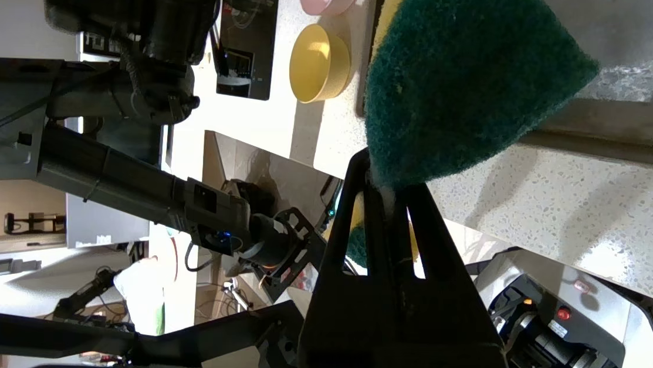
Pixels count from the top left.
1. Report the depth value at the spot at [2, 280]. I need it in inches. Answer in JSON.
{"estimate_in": 105.8}
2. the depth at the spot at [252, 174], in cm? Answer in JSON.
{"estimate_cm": 287.4}
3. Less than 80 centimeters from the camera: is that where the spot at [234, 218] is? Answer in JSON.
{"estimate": true}
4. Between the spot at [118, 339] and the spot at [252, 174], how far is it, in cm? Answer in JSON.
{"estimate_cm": 262.8}
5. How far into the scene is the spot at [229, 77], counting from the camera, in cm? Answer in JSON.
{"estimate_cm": 100.0}
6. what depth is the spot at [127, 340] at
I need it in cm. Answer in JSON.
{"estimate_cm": 28.8}
